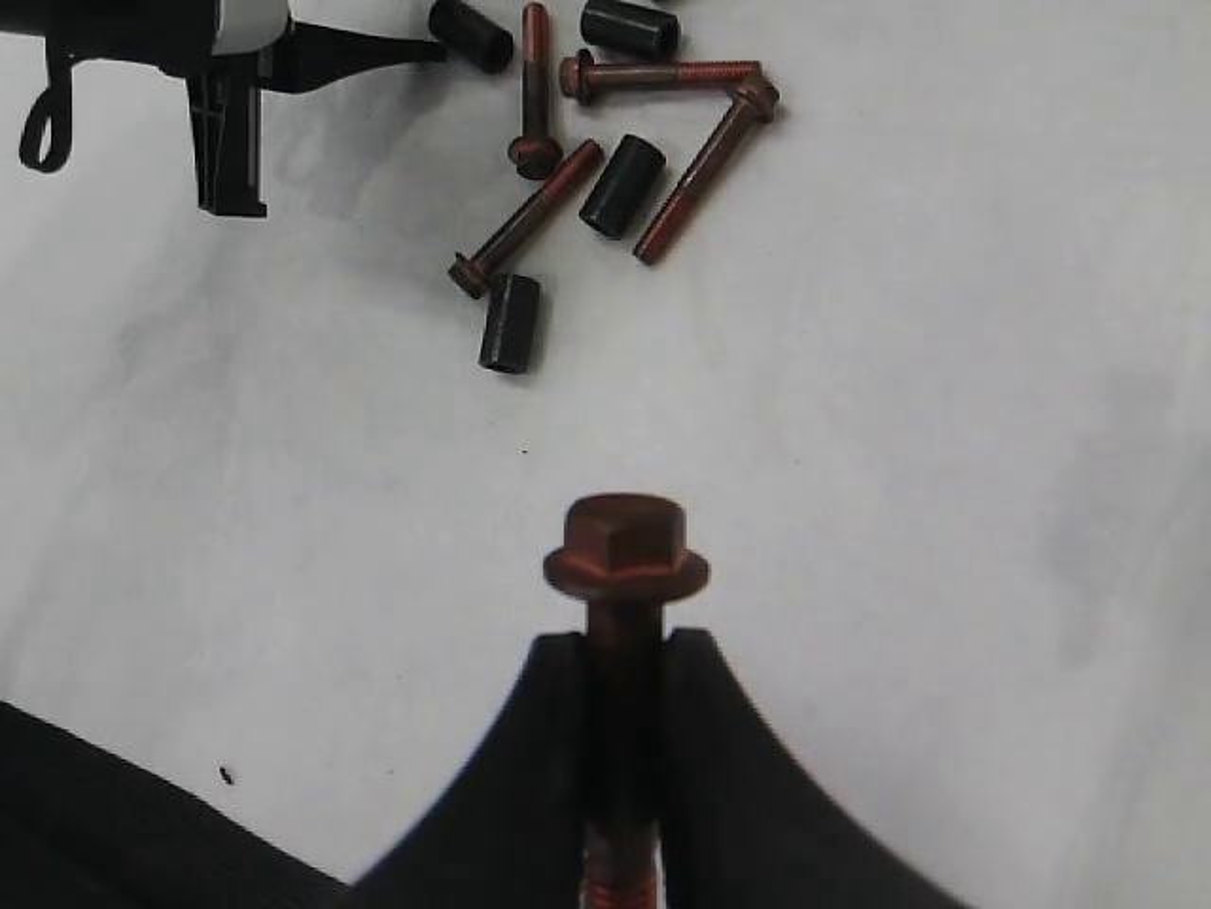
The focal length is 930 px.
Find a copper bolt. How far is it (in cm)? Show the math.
Position in the image: (587, 80)
Opposite edges: (561, 77), (746, 77)
Apparent size = 746 − 561 = 185 px
True size ≈ 7.0 cm
Depth = focal length × true size ÷ apparent size = 930 × 7.0 ÷ 185 = 35.2 cm
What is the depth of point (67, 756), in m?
0.381
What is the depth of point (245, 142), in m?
0.323
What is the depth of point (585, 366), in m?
0.340
